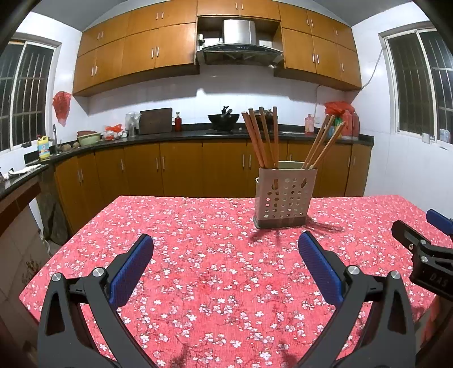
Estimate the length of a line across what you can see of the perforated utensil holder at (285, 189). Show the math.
Actual size ≈ 15.7 cm
Opposite edges: (283, 227), (287, 161)
Size in pixels = √((287 - 283)² + (227 - 161)²) = 66 px
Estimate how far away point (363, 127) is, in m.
1.61
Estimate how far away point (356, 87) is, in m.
1.50
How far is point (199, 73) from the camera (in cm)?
171.8
